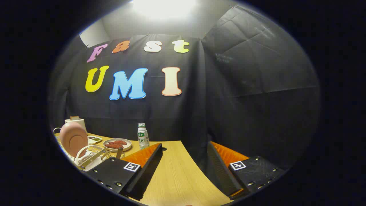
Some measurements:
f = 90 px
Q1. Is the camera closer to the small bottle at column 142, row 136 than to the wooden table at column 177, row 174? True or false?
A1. False.

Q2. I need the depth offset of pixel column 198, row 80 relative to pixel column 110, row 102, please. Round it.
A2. 0.22 m.

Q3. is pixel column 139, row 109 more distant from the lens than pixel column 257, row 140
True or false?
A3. True.

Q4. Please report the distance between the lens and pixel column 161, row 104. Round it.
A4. 0.72 m.

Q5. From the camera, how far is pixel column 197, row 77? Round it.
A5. 0.82 m.

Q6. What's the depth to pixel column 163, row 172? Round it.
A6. 0.23 m.

